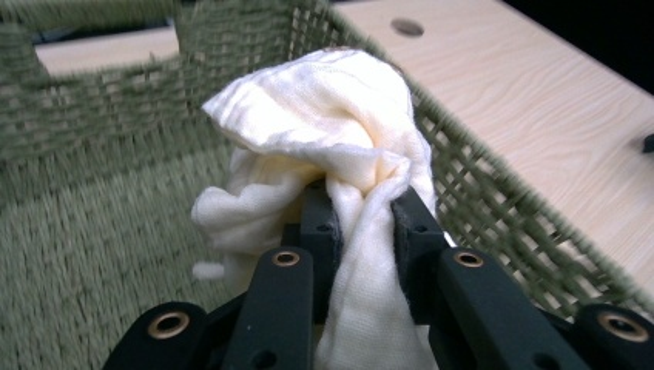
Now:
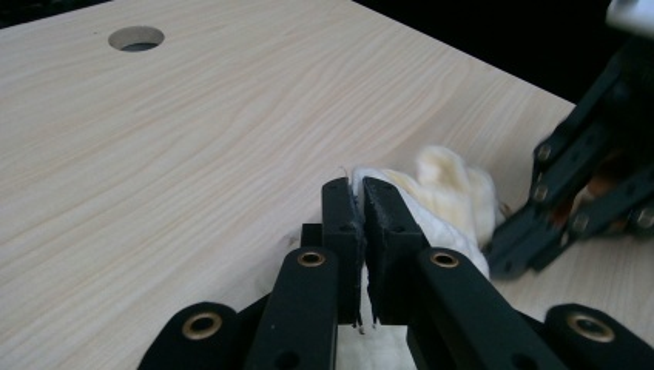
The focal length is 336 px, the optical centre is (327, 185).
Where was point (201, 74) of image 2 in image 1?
[455, 60]
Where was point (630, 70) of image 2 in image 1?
out of view
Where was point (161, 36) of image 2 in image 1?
[422, 28]
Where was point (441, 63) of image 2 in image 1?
[618, 93]
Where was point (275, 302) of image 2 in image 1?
on the gripper
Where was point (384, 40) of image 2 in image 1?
[574, 66]
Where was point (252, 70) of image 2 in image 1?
[486, 65]
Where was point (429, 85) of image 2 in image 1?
[609, 105]
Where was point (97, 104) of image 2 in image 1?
[401, 63]
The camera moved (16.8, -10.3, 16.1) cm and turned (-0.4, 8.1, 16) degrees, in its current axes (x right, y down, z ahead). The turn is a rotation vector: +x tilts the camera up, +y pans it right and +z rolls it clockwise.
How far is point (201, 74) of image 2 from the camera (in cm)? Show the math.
In image 1: (455, 60)
Lens distortion: small
Corrected for the turn = (455, 60) rotated by (0.4, -8.1, -16) degrees = (366, 39)
Shift in x = 366 - 201 = 165 px
Pixels from centre = 366 - 327 = 39 px
Depth = (focal length × move right - pixels from centre × move ahead) / shift = (336 × 16.8 - 39 × 16.1) / 165 = (5644.8 - 627.9) / 165 = 5016.9 / 165 = 30.4 cm
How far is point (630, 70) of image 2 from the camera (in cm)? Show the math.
In image 1: out of view, so can't triangulate
Depth ≈ 14.6 cm
